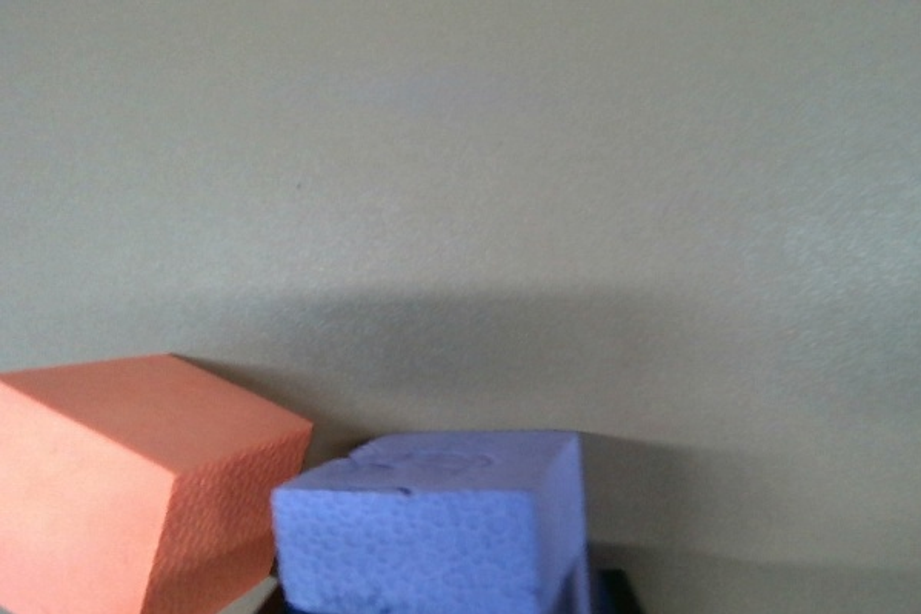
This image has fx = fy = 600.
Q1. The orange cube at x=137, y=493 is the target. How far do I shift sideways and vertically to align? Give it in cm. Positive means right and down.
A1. (-7.3, -3.4)

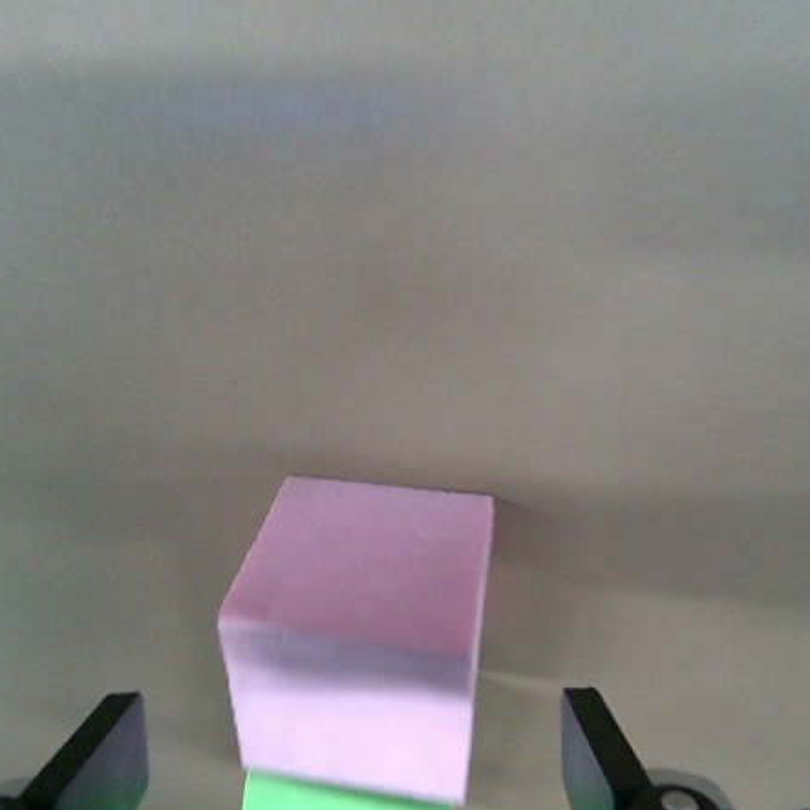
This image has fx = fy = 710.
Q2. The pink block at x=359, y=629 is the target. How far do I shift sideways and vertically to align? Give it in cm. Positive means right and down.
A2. (0.1, -1.7)

